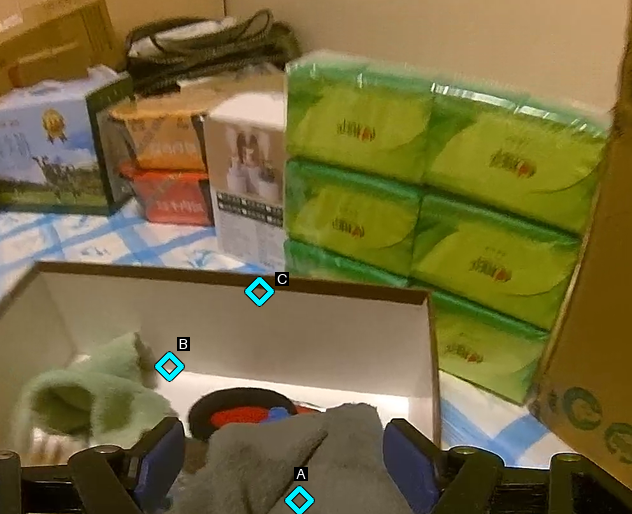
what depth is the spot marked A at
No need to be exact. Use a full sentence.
From where the picture was taken, the spot marked A is about 10 inches away.

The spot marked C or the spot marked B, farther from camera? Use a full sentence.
Measured from the camera, the farther of the spot marked C and the spot marked B is the spot marked B.

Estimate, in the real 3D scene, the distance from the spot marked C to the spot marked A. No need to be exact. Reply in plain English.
Straight-line distance, the spot marked C to the spot marked A: 6 inches.

